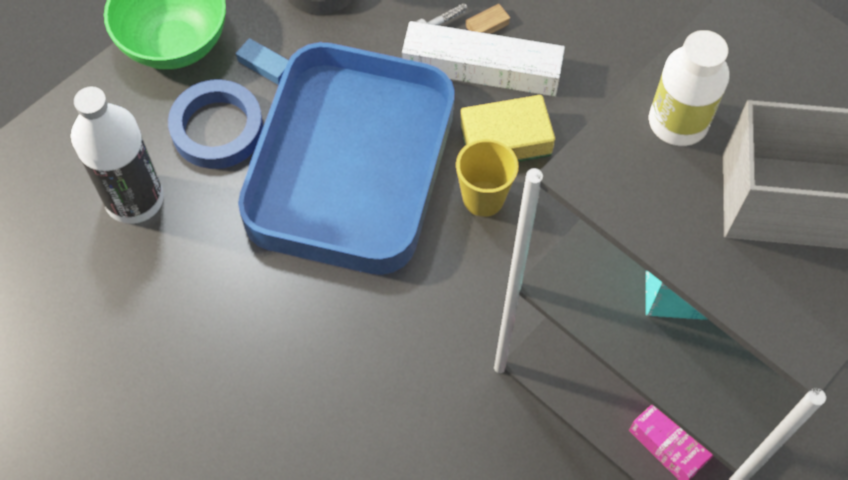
camera-to-block @ (x=262, y=60) distance = 1.41 m.
the bottle @ (x=690, y=89) camera distance = 0.83 m.
sensor-to-cup @ (x=486, y=173) distance = 1.34 m.
farther of the spot at (x=762, y=91) and the spot at (x=772, y=474) = The spot at (x=772, y=474).
closest to lens, the spot at (x=318, y=79) or the spot at (x=100, y=18) = The spot at (x=318, y=79).
